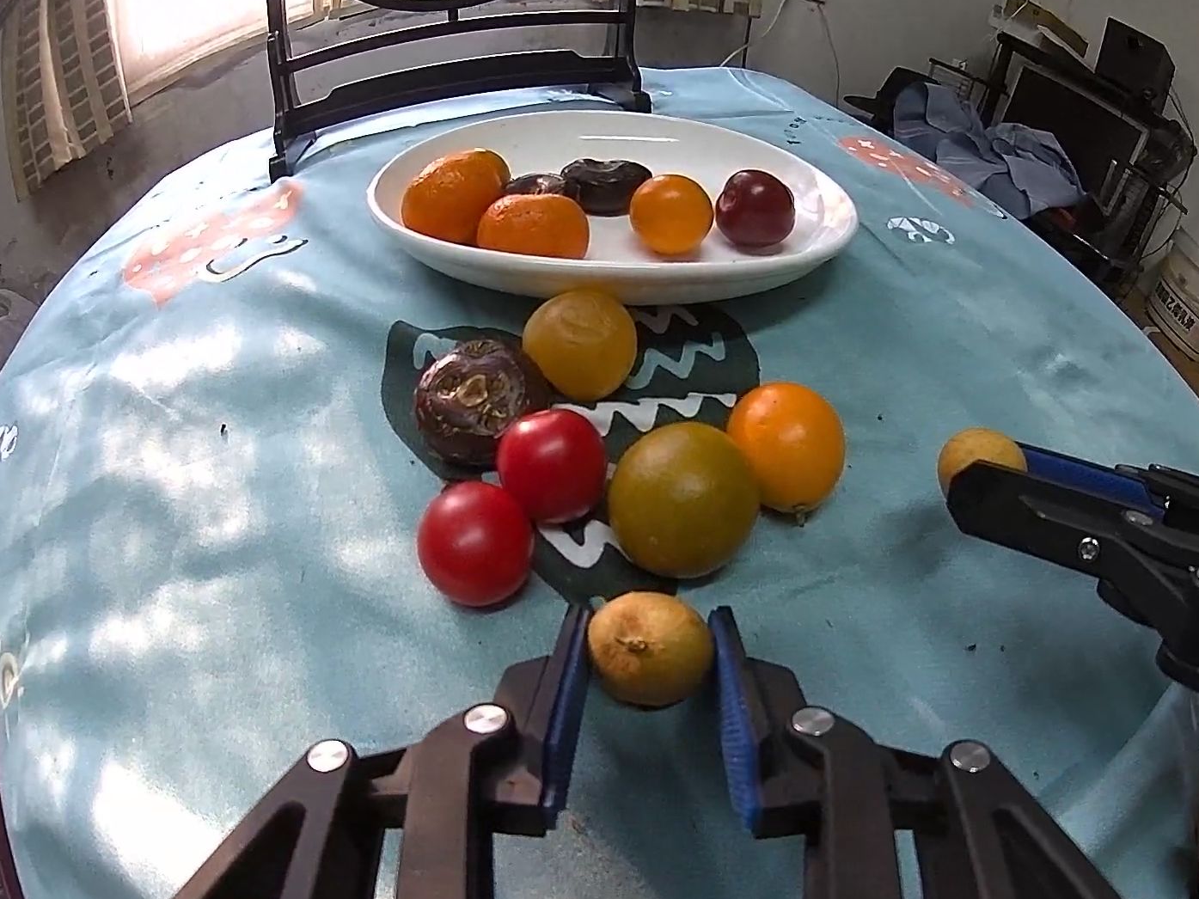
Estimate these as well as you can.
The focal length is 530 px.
- If the goal is to get the blue cloth near column 195, row 486 nearer the photo's vertical midline, should I tap its left or right side?
(A) right
(B) left
- (B)
- Sweeping upward from the bottom border of the picture, would the dark wrinkled fruit near column 481, row 384 be reached before the yellow-brown round fruit near column 648, row 645?
(A) yes
(B) no
- (B)
